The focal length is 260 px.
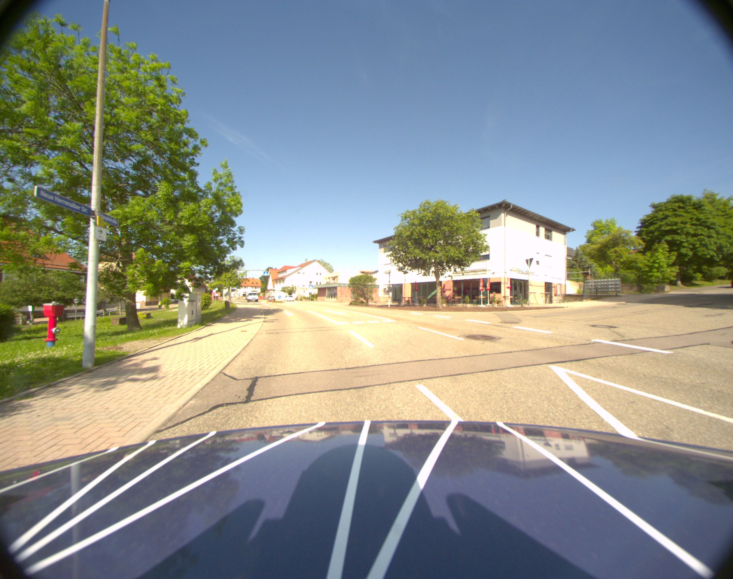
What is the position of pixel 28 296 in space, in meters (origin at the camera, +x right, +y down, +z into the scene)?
(-43.78, 0.58, 33.25)

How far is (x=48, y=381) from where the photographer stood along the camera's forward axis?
15.0 ft

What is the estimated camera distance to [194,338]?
8.82 metres

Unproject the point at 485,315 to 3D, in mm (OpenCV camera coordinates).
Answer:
(7696, 1524, 16800)

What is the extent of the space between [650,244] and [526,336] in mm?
36973

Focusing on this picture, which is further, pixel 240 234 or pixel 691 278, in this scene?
pixel 691 278

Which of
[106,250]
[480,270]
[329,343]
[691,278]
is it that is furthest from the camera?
[691,278]

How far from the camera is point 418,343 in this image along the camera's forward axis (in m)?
8.23

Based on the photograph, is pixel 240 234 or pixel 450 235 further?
pixel 450 235

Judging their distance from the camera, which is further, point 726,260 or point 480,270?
point 726,260

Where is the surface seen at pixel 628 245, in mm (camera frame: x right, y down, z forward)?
(31382, -5634, 31023)

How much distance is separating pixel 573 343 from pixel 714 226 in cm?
3804

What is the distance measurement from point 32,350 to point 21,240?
3.33 metres

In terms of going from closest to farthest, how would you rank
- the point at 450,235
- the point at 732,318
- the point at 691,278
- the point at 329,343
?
the point at 329,343
the point at 732,318
the point at 450,235
the point at 691,278

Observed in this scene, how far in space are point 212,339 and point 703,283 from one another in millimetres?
57562

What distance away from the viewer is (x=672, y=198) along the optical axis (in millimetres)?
31937

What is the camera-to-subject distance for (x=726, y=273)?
3725cm

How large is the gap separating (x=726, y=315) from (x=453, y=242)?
13493 millimetres

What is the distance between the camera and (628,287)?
28730 mm

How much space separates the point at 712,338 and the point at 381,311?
17.0 meters

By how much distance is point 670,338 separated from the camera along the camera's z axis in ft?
28.2

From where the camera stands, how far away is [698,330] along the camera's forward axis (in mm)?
9485

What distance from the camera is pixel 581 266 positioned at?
3241 centimetres
